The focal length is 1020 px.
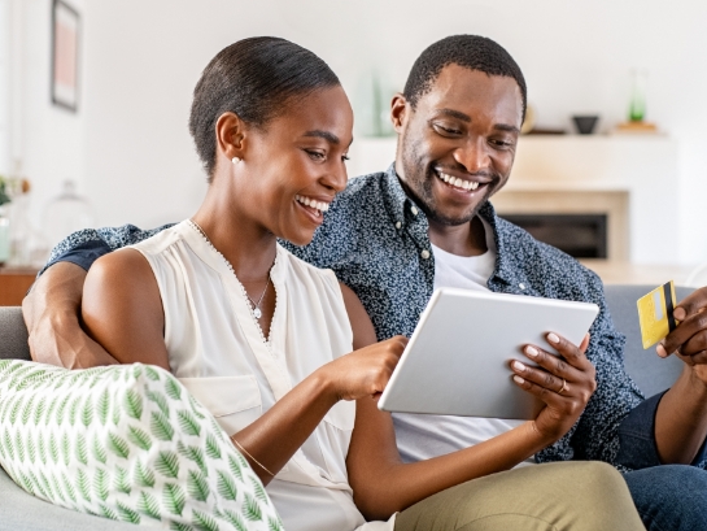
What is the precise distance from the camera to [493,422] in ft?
5.65

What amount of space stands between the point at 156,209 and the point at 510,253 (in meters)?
4.68

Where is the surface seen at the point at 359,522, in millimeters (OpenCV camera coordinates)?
(9, 346, 1382)

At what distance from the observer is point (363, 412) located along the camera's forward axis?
1457 millimetres

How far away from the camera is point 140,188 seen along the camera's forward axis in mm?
6281

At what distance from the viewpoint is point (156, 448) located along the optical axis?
3.06 ft

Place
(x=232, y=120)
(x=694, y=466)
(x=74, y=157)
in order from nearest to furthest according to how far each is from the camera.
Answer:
(x=232, y=120) < (x=694, y=466) < (x=74, y=157)

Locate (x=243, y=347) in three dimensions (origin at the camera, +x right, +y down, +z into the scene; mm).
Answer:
(-147, 109, 1365)

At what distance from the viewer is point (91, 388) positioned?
39.4 inches

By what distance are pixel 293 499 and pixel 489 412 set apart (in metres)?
0.27

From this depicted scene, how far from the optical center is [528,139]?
20.3 feet

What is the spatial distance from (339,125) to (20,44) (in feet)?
13.2

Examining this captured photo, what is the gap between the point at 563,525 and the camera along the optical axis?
46.8 inches

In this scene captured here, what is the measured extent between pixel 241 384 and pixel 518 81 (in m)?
0.84

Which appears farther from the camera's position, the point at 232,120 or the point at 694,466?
the point at 694,466

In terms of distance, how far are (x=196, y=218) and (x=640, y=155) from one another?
17.1ft

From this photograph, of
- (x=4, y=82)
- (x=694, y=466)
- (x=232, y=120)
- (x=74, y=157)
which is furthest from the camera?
(x=74, y=157)

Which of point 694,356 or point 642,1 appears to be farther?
point 642,1

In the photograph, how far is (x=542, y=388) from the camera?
1.29 meters

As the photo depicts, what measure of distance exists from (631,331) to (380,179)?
0.66 metres

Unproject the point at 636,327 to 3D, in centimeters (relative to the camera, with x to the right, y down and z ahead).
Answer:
(59, 13, 215)

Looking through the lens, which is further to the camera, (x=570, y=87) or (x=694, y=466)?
(x=570, y=87)

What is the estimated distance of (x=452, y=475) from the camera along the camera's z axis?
1.41 meters
